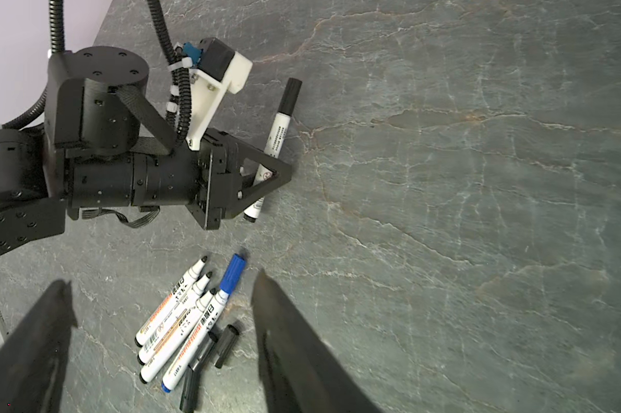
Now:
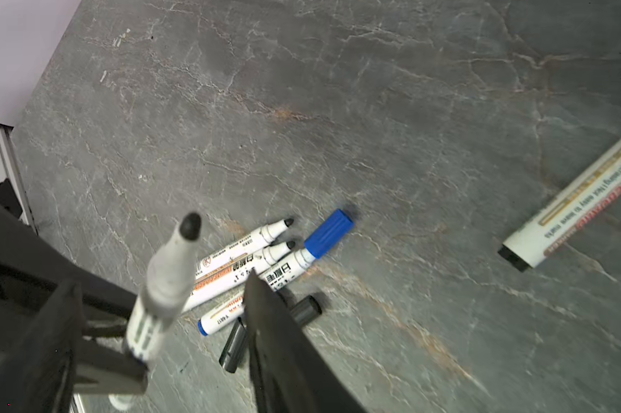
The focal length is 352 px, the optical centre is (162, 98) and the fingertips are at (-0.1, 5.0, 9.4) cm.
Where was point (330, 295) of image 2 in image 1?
[243, 319]
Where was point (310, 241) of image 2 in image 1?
[222, 283]
